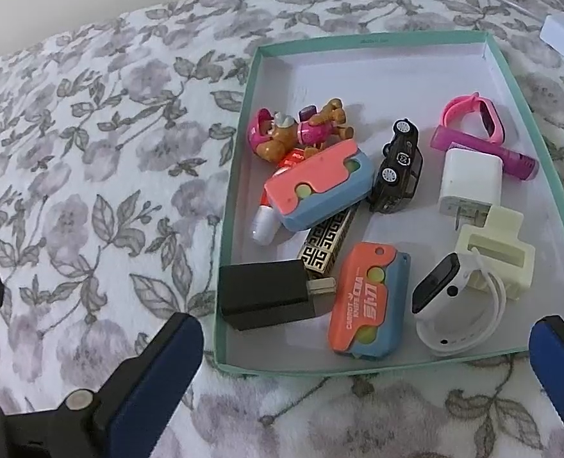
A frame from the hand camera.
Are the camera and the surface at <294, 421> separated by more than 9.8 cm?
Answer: Yes
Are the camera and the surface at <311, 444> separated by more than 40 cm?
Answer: No
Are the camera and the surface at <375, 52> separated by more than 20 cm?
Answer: Yes
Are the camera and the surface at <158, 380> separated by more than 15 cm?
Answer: No
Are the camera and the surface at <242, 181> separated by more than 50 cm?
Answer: No
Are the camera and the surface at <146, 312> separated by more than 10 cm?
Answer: Yes
